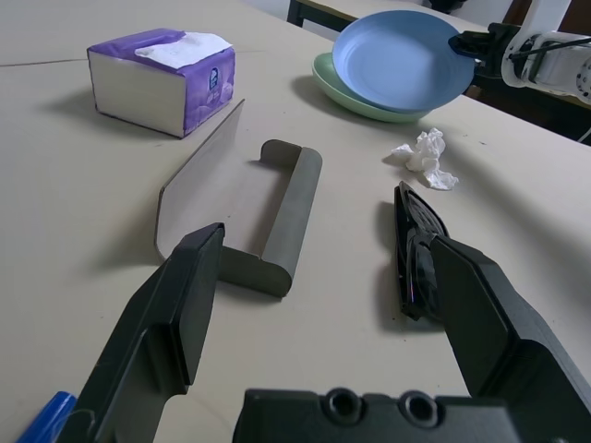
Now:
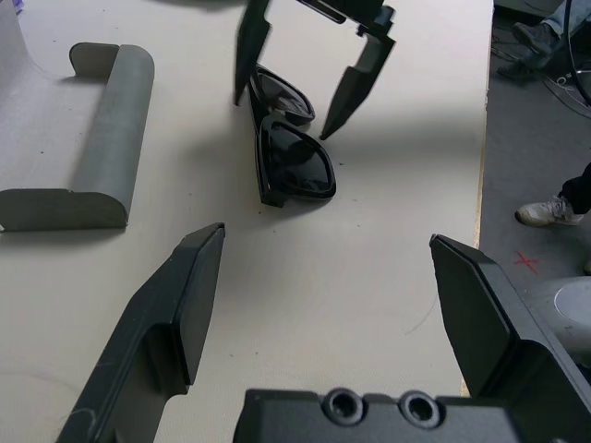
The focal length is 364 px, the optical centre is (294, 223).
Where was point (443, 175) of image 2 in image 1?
[574, 335]
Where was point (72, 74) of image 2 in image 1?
[257, 158]
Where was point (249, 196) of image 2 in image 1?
[386, 300]
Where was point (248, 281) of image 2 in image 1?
[379, 380]
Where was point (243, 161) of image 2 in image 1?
[383, 267]
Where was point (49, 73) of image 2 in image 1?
[242, 154]
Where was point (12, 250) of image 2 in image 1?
hidden
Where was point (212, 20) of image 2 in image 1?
[367, 137]
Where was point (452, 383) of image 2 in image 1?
out of view
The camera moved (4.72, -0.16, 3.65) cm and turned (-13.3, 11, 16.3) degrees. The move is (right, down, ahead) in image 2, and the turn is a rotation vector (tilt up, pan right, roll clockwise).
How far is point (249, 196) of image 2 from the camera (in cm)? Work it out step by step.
In image 1: (386, 300)
Lens distortion: small
With the camera's turn undone = (386, 300) rotated by (13.3, -11, -16.3) degrees = (319, 196)
Disparity in x = 319 - 249 = 70 px
Pixels from centre = 319 - 294 = 25 px
Depth = (focal length * move right - pixels from centre * move ahead) / disparity = (364 * 4.72 - 25 * 3.65) / 70 = (1718.08 - 91.25) / 70 = 1626.83 / 70 = 23.2 cm
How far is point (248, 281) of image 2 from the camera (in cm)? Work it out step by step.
In image 1: (379, 380)
Lens distortion: small
With the camera's turn undone = (379, 380) rotated by (13.3, -11, -16.3) degrees = (331, 267)
Disparity in x = 331 - 248 = 83 px
Pixels from centre = 331 - 294 = 37 px
Depth = (focal length * move right - pixels from centre * move ahead) / disparity = (364 * 4.72 - 37 * 3.65) / 83 = (1718.08 - 135.05) / 83 = 1583.03 / 83 = 19.1 cm
